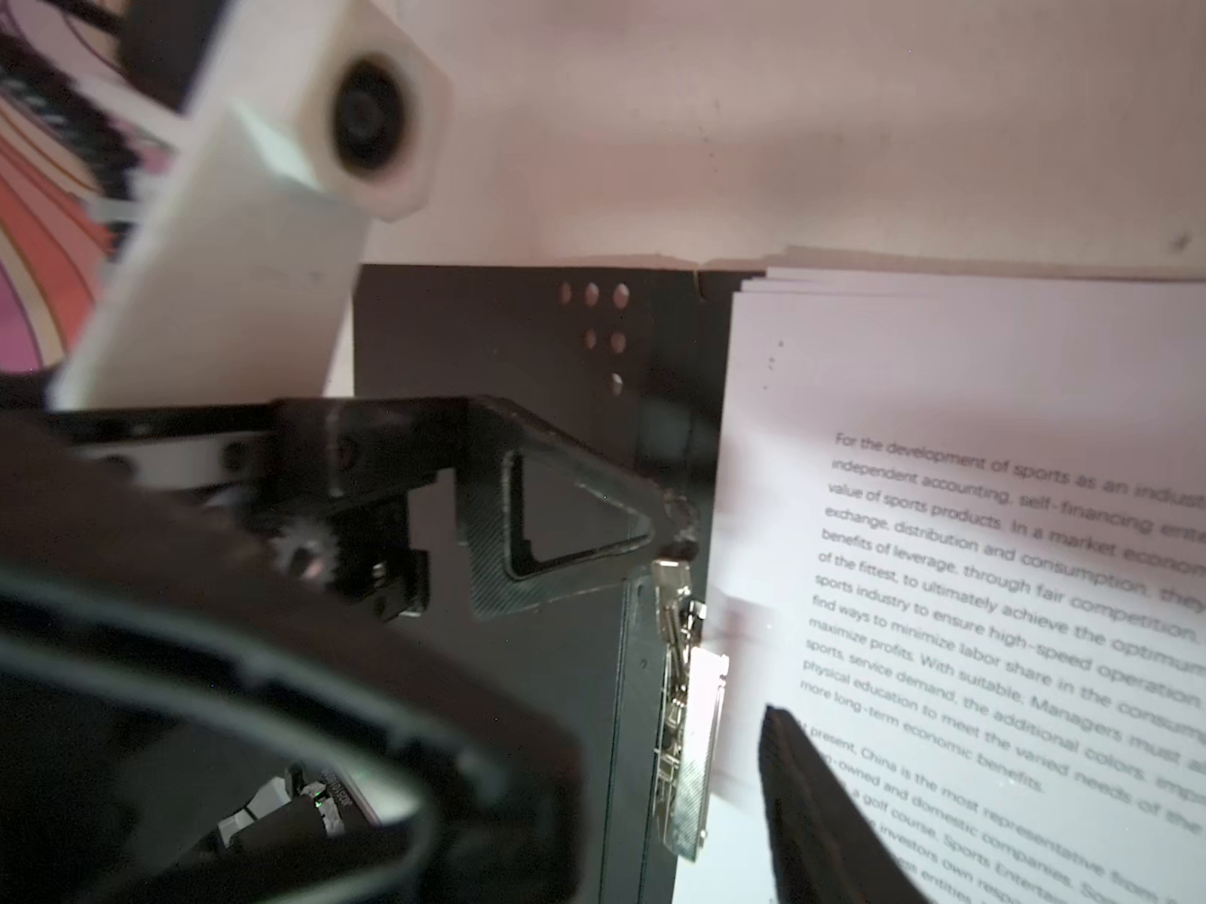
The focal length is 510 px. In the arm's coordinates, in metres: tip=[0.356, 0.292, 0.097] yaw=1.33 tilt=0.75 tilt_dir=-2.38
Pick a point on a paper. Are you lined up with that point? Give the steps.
Paper: at (1054, 538)
Where the gripper would land, going straight down: (801, 605)
Offset right in the picture: about 0.060 m
Offset up in the picture: about 0.029 m
Picture right, in the arm's axes = (cos(yaw), sin(yaw)) = (cos(1.33), sin(1.33)) = (0.238, 0.971)
Picture up, in the arm's axes = (-sin(yaw), cos(yaw)) = (-0.971, 0.238)
Move = offset right * picture right + offset up * picture up = 0.060 * (0.238, 0.971) + 0.029 * (-0.971, 0.238) = (-0.014, 0.065) m
Target = tip + move = (0.356, 0.292) + (-0.014, 0.065) = (0.342, 0.357) m
Length of the move = sqrt((-0.014)^2 + 0.065^2) = 0.066 m
Lined up (within 0.02 m)? 0.066 >= 0.02, so no
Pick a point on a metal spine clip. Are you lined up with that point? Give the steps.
Metal spine clip: at (698, 670)
Where the gripper would land, going straight down: (801, 605)
Offset right in the picture: about -0.038 m
Offset up in the picture: about -0.032 m
Picture right, in the arm's axes = (cos(yaw), sin(yaw)) = (cos(1.33), sin(1.33)) = (0.238, 0.971)
Picture up, in the arm's axes = (-sin(yaw), cos(yaw)) = (-0.971, 0.238)
Move = offset right * picture right + offset up * picture up = -0.038 * (0.238, 0.971) + (-0.032) * (-0.971, 0.238) = (0.022, -0.045) m
Target = tip + move = (0.356, 0.292) + (0.022, -0.045) = (0.378, 0.247) m
Length of the move = sqrt(0.022^2 + (-0.045)^2) = 0.050 m
Lined up (within 0.02 m)? 0.050 >= 0.02, so no
